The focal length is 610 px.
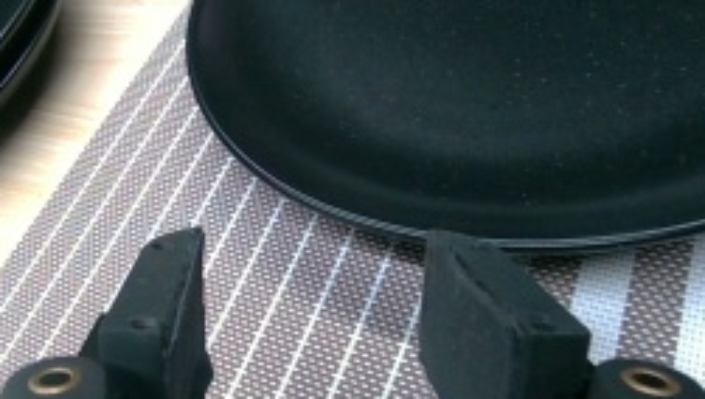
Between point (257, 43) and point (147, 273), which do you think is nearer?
point (147, 273)

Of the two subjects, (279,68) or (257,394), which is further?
(279,68)

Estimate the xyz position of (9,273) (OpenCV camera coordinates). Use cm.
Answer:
(-11.7, 2.5, 19.4)

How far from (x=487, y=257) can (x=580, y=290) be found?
0.08m

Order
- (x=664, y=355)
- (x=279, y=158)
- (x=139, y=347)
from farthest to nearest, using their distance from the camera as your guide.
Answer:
(x=279, y=158) > (x=664, y=355) > (x=139, y=347)

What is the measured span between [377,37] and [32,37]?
0.13 metres

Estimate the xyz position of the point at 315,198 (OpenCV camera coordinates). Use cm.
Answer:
(-1.0, 0.0, 15.7)

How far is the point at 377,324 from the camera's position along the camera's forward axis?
0.532 ft

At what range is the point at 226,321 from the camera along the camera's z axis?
16.9 centimetres

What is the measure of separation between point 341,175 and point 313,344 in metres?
0.05

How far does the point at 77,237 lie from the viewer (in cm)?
19.8

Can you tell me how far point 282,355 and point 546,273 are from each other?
7.1 cm

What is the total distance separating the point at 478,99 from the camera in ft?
0.63

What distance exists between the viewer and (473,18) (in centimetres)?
21.1

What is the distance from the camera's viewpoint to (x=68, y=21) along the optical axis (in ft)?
0.91

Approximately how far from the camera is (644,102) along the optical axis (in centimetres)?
17.8

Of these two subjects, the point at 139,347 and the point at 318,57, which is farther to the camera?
the point at 318,57

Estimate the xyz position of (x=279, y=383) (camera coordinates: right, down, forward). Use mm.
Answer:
(-19, 48, 156)

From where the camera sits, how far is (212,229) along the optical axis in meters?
0.19

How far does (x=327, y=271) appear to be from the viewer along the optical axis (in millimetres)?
174

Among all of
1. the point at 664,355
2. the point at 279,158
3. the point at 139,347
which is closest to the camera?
the point at 139,347

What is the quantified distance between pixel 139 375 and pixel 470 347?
1.71 inches

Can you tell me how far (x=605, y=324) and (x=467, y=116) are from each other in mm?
69
